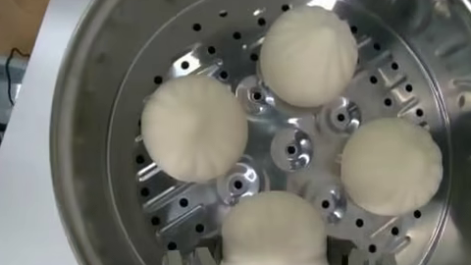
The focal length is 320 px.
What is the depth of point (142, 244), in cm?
23.2
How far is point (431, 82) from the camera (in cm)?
26.6
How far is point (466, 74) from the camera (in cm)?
23.2
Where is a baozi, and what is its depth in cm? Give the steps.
Location: (194, 128)
Opposite edges: (177, 78), (211, 179)
Span in the image = √((211 - 177)² + (179 - 78)²) = 107 px
Actual span ≈ 7.1 cm
Distance = focal length · actual span / span in the image = 320 · 7.1 / 107 = 21.2 cm
